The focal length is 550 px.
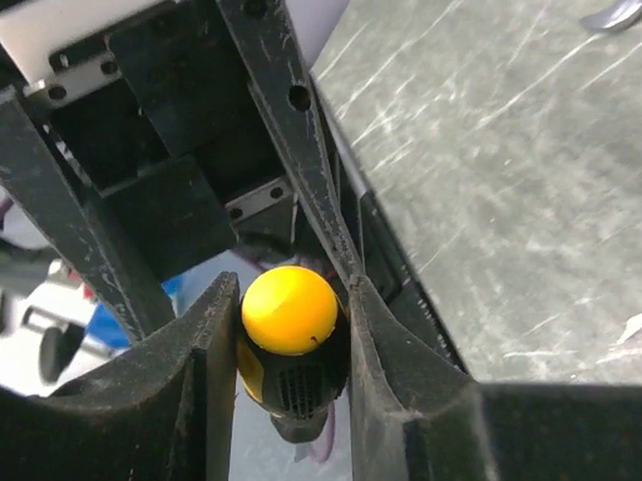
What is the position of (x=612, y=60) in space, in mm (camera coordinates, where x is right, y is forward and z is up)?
(188, 345, 116)

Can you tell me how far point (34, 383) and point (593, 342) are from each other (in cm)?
278.0

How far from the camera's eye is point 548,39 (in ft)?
1.28

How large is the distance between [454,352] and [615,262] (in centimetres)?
13.7

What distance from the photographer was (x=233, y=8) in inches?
6.76

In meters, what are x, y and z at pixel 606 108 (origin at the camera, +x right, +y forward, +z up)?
(0.182, 0.342, 0.084)

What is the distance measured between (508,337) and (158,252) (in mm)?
253

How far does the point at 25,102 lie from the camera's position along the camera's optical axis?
0.569 ft

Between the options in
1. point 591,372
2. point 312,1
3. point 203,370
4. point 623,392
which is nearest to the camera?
point 623,392

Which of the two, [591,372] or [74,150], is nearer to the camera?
[74,150]

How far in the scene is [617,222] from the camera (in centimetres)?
32.3

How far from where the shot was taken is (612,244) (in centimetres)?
32.4

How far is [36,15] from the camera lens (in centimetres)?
17.5

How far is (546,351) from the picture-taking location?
13.68 inches

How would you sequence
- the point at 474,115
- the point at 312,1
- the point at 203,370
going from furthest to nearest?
the point at 312,1 > the point at 474,115 > the point at 203,370

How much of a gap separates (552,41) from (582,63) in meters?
0.04

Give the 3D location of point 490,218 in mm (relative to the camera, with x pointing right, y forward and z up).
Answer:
(127, 405, 17)

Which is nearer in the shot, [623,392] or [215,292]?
[623,392]

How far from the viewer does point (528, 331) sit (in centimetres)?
36.1

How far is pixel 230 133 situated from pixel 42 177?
69mm

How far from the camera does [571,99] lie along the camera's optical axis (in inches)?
14.36

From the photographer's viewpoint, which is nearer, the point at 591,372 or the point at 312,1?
the point at 591,372

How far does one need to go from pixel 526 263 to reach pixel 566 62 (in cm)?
14.4
